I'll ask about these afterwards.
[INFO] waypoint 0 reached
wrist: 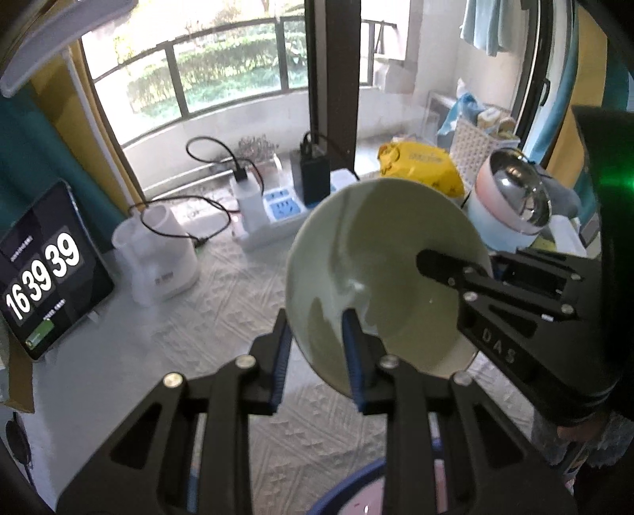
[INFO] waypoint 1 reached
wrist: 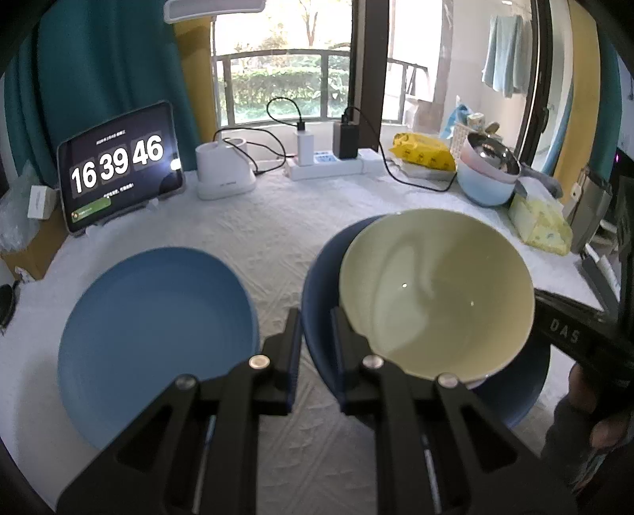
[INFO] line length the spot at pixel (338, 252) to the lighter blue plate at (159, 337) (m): 0.17
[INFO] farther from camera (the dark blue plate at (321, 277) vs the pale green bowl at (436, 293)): pale green bowl
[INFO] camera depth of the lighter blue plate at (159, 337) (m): 0.18
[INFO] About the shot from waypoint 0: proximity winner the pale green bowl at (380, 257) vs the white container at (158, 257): pale green bowl
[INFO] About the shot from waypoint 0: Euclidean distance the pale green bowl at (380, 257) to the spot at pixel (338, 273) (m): 0.03
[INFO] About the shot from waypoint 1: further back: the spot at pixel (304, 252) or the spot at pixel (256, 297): spot at pixel (304, 252)
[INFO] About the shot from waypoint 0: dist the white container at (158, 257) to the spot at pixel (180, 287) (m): 0.05
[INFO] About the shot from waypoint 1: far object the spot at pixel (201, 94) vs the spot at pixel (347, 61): spot at pixel (347, 61)
